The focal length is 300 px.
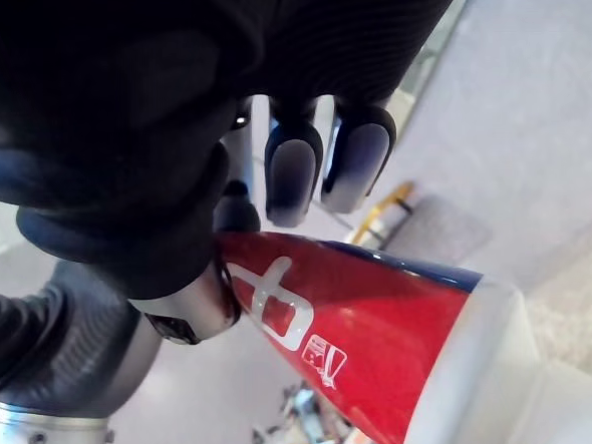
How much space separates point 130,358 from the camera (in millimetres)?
201

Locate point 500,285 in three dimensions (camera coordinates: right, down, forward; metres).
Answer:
(0.047, 0.014, 0.069)

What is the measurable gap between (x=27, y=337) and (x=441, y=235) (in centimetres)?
61.5

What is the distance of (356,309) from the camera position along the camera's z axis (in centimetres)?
7.5

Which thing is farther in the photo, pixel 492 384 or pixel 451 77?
pixel 451 77

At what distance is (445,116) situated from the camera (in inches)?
19.08

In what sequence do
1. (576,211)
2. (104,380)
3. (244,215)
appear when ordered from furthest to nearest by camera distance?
(576,211) → (104,380) → (244,215)

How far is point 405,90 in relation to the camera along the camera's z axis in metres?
0.510

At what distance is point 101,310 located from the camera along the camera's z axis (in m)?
0.200

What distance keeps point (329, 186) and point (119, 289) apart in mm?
78

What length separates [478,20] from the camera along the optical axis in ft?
1.305

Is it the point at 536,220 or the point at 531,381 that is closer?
the point at 531,381

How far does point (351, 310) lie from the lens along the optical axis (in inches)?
2.98

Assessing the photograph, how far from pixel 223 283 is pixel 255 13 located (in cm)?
8.0

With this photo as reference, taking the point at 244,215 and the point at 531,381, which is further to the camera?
the point at 244,215

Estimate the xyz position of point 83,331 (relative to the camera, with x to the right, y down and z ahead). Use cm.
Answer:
(-14.0, 7.2, 19.5)

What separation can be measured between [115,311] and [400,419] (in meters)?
0.198

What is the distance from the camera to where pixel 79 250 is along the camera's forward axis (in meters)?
0.065

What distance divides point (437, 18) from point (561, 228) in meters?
0.516

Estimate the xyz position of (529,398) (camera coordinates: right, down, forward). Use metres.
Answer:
(0.052, 0.040, 0.067)

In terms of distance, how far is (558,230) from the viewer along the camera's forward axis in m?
0.447

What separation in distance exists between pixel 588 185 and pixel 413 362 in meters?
0.490

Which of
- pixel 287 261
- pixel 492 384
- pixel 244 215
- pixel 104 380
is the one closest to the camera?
pixel 492 384
